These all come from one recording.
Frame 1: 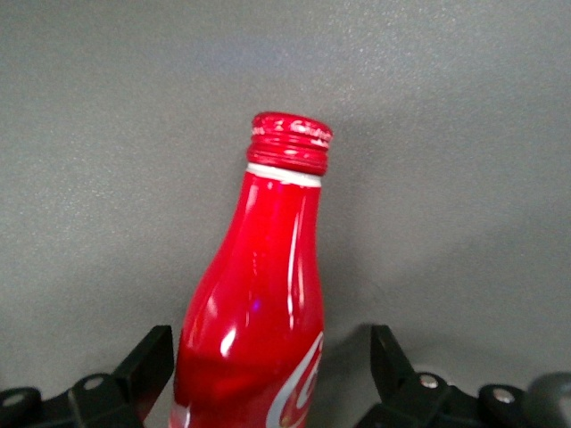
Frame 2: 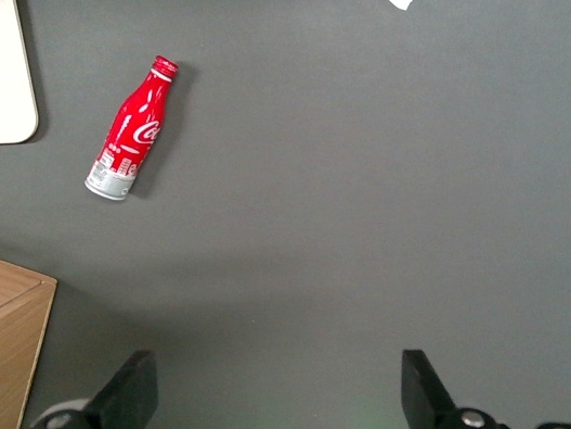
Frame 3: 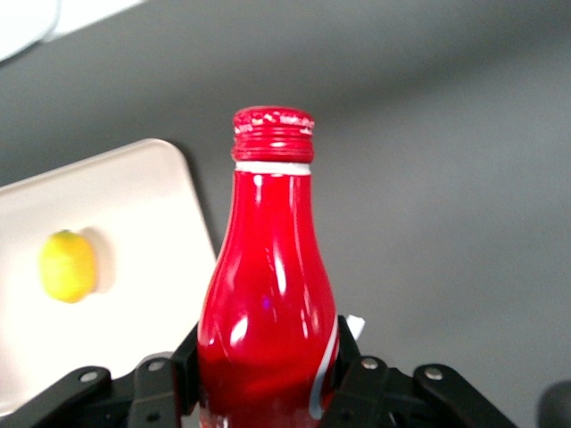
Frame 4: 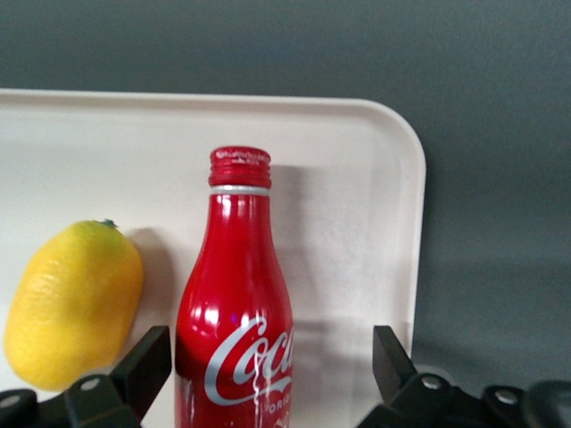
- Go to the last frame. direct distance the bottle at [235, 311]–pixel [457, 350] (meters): 0.12
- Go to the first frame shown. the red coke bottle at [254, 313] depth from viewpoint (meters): 0.11
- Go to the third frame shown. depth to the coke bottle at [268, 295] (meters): 0.11
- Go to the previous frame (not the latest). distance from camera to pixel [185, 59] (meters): 0.40
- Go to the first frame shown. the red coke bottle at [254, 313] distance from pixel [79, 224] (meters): 0.09
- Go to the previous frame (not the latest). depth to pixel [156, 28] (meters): 0.39
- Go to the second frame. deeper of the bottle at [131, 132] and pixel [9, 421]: pixel [9, 421]
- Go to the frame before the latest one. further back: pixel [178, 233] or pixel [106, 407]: pixel [178, 233]
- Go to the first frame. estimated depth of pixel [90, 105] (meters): 0.14
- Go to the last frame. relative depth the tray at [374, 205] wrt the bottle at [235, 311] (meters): 0.05
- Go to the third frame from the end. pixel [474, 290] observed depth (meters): 0.59
